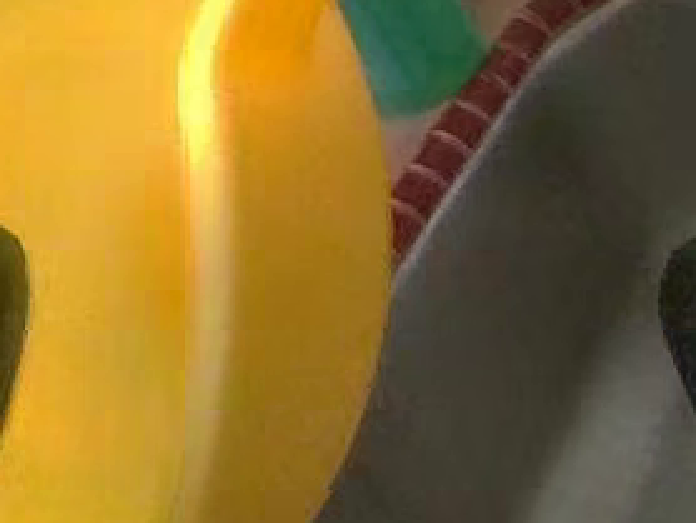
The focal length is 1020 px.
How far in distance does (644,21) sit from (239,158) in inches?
14.80

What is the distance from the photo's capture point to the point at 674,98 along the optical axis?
1.397ft

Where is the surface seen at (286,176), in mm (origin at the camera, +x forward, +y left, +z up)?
(76, 5, 6)

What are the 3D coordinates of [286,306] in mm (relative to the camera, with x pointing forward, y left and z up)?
(79, 5, -3)

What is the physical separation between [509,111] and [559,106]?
0.088 ft

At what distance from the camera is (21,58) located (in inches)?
5.43

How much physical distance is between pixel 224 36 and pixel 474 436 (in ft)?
1.096

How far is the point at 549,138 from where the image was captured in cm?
41.8

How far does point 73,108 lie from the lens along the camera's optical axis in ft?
0.448

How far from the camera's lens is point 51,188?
14.2 cm

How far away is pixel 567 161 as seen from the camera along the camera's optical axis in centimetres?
42.4

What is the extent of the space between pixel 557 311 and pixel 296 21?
0.362 metres

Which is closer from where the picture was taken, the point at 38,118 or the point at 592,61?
the point at 38,118

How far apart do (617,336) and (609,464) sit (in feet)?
0.184

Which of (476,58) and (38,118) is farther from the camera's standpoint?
(476,58)

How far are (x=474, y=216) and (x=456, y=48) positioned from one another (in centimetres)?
6.9

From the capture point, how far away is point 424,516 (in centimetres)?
36.6

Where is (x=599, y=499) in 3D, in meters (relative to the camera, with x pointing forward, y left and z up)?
(0.412, -0.099, -0.093)

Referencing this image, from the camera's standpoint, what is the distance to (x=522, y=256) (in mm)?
408

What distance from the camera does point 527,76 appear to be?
412 mm
